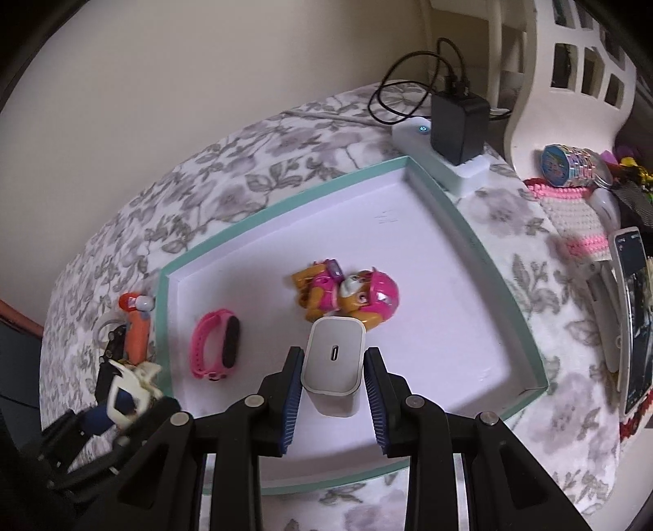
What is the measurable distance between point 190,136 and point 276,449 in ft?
1.75

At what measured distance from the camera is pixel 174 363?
0.677 ft

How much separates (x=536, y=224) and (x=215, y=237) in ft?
1.06

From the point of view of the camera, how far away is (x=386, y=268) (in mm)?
201

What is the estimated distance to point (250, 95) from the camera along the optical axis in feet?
1.14

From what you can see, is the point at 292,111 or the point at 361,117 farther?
the point at 292,111

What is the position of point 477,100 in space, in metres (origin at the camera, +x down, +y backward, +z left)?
(-0.155, -0.138, -0.121)

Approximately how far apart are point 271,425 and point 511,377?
17.0cm

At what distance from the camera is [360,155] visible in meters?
0.27

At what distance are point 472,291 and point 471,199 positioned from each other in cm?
10.0

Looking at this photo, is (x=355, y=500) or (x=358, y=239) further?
(x=358, y=239)

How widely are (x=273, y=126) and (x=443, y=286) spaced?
369 mm

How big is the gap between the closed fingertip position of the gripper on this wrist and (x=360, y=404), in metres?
0.06

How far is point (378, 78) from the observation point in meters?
0.36

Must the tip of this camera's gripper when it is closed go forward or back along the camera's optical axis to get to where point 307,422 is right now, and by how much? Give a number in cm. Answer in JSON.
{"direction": "forward", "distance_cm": 3.8}

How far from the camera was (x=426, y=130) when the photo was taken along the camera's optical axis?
0.727 ft

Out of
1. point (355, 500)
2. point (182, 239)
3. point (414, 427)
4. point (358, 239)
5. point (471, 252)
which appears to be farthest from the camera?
point (182, 239)

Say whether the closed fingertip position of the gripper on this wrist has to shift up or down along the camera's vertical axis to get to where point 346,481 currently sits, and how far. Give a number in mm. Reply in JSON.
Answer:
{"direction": "down", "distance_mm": 86}

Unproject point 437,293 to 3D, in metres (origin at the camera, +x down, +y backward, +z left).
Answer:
(0.005, -0.182, -0.082)

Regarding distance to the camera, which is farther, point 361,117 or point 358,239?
point 361,117

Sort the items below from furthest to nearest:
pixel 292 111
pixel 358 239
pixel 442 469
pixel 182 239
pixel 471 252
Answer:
pixel 292 111 > pixel 182 239 > pixel 358 239 > pixel 471 252 > pixel 442 469

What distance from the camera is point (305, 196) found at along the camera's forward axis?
22.4cm

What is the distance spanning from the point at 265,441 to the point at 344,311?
11.1 cm

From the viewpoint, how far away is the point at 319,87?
36.6 centimetres

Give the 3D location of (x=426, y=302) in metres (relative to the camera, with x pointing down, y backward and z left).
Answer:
(0.011, -0.182, -0.073)

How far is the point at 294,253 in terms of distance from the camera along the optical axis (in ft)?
0.75

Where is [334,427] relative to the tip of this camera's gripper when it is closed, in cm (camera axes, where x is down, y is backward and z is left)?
(6.4, -3.2, -0.1)
